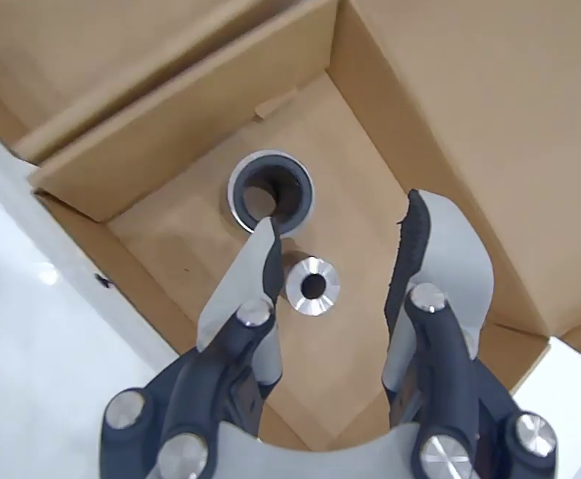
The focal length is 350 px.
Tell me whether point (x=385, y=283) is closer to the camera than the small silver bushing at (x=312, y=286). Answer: No
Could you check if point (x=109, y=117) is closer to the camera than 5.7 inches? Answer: No
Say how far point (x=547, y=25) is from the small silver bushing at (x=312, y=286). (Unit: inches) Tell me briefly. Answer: Approximately 8.6 inches.
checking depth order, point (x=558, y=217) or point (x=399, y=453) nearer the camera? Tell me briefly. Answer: That would be point (x=399, y=453).
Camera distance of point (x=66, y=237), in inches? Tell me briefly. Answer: Roughly 6.5 inches from the viewpoint.
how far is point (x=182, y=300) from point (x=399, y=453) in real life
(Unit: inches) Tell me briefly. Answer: It comes to 8.9 inches.
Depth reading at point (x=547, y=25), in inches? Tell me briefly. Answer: It's 7.1 inches away.
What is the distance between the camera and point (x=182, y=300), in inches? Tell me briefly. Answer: Somewhere near 10.4 inches.
